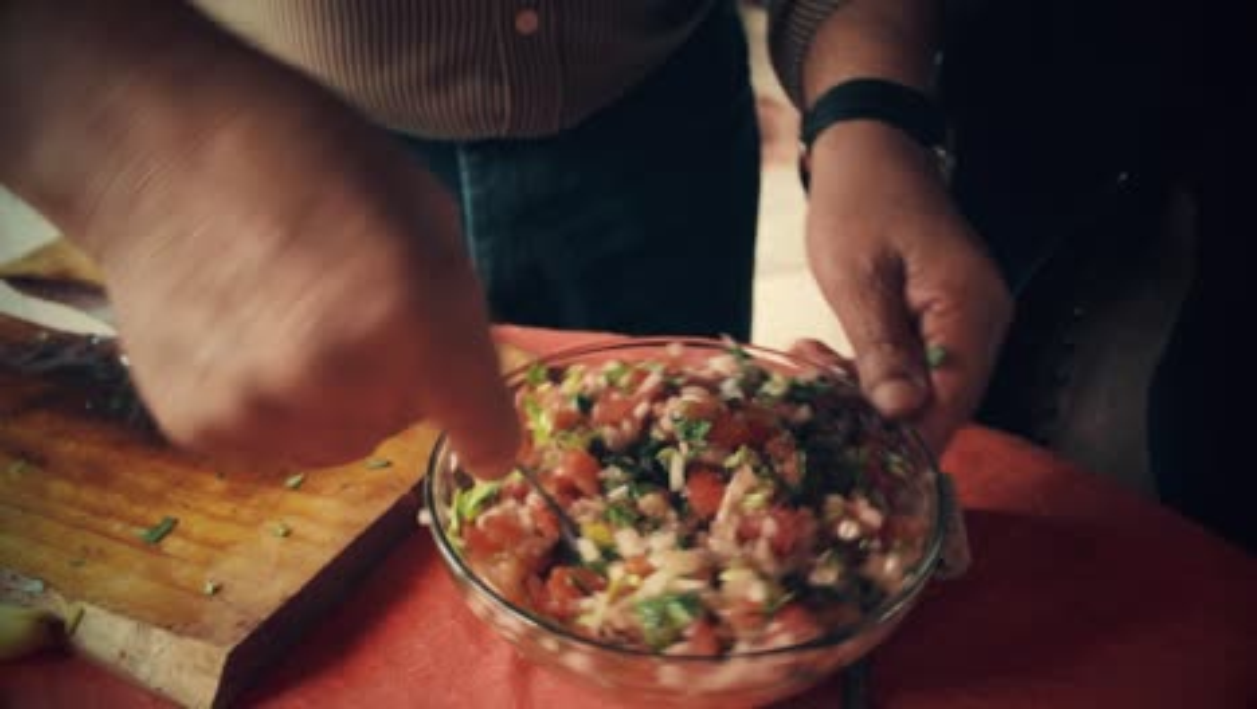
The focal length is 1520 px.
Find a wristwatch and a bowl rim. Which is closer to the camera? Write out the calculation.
Wristwatch: at (882, 111), depth ≈ 79.1 cm
Bowl rim: at (815, 643), depth ≈ 55.7 cm
Depths: 55.7 < 79.1
Closer to the camera: bowl rim
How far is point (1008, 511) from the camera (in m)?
0.715
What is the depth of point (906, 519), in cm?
64.3
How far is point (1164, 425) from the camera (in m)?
0.877
